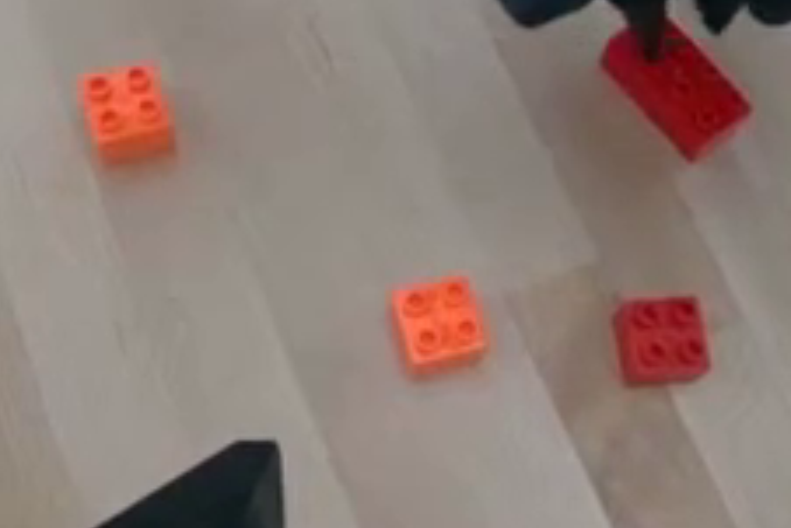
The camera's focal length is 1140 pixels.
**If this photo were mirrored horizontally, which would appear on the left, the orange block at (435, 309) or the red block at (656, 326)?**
the red block

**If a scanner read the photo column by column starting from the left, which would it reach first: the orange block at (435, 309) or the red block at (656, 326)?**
the orange block

